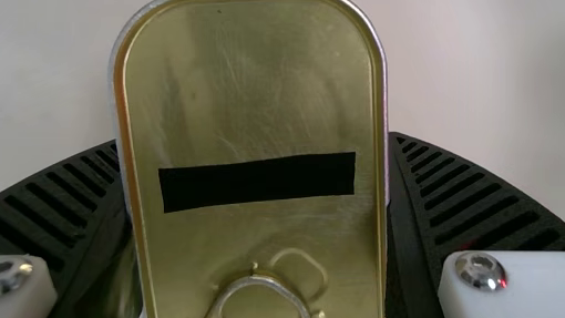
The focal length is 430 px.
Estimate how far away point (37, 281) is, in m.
0.066
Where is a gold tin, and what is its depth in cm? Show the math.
Position in the image: (248, 91)
Endpoints: (125, 181), (386, 181)
Size in the image = 386 - 125 = 261 px
Actual size ~ 5.7 cm
Distance from the camera = focal length * actual size / size in the image = 430 * 5.7 / 261 = 9.4 cm
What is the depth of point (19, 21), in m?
0.162
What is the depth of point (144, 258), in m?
0.094
